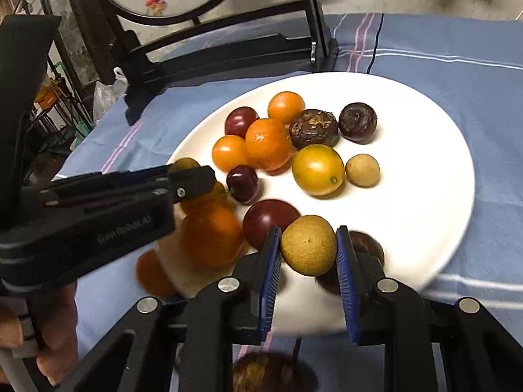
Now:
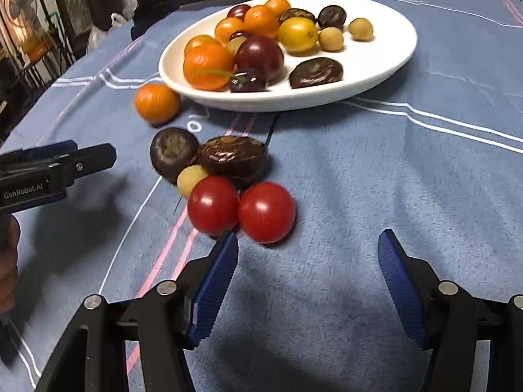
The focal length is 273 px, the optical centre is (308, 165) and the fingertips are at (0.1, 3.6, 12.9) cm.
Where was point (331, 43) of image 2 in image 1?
[363, 179]
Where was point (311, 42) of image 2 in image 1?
[337, 184]
